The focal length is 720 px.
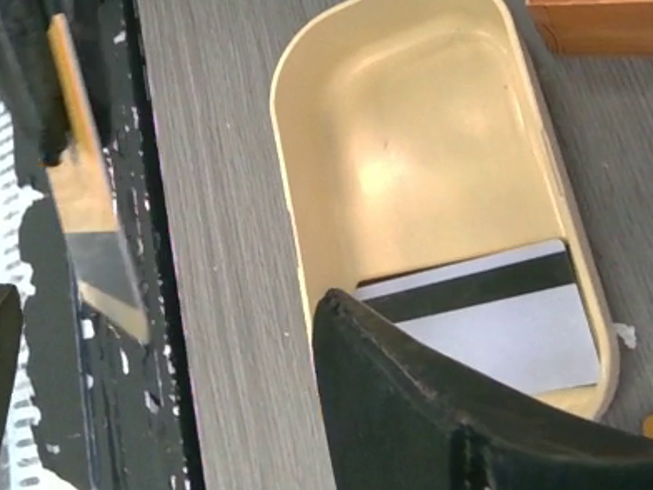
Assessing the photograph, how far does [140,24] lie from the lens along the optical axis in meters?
0.421

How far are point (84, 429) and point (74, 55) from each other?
309mm

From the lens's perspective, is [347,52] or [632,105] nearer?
[632,105]

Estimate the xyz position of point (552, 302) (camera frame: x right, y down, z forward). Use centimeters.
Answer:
(8.1, 2.1, 28.9)

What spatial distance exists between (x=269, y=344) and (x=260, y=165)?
0.293 feet

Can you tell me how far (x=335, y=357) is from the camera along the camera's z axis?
12.9 centimetres

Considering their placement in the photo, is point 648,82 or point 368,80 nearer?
point 648,82

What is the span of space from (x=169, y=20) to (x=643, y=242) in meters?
0.271

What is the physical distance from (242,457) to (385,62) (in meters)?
0.194

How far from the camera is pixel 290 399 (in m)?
0.336

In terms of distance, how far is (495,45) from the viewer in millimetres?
315

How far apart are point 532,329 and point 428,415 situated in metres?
0.214

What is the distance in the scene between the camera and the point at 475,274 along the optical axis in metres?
0.303

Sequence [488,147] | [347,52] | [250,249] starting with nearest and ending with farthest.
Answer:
[488,147] < [347,52] < [250,249]

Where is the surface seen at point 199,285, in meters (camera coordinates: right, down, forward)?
(-0.066, 0.021, 0.369)

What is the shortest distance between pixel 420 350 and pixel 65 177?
0.218 ft

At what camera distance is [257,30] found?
0.381m

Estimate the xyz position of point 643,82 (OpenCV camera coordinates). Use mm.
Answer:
(116, -62, 298)

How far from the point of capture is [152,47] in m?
0.414

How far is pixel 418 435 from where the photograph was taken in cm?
8.8

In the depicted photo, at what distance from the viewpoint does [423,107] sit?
32.7 cm

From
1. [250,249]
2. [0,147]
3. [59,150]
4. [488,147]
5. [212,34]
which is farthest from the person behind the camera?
[0,147]

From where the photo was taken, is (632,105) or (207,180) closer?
(632,105)
